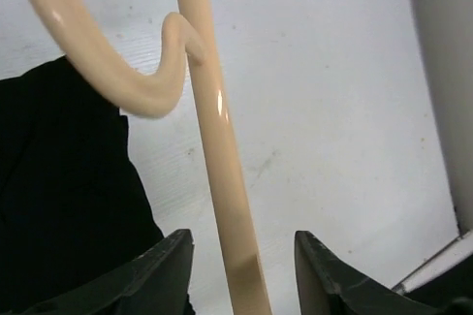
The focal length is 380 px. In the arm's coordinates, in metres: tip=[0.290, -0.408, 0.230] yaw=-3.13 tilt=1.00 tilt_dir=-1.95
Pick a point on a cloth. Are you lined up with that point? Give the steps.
Cloth: at (50, 210)
Where the gripper would land if lowered vertically: (243, 237)
Gap right in the picture ≈ -0.064 m
Gap up in the picture ≈ 0.009 m
Picture right, in the arm's axes = (cos(yaw), sin(yaw)) = (cos(-3.13), sin(-3.13)) = (-1.000, -0.012)
Picture up, in the arm's axes = (-sin(yaw), cos(yaw)) = (0.012, -1.000)
Move = gap right · picture right + gap up · picture up = -0.064 · (-1.000, -0.012) + 0.009 · (0.012, -1.000) = (0.064, -0.008) m
New position = tip + move = (0.290, -0.408) + (0.064, -0.008) = (0.354, -0.416) m
Distance to move = √(0.064² + (-0.008)²) = 0.064 m
Lined up (within 0.02 m)? 0.064 ≥ 0.02, so no
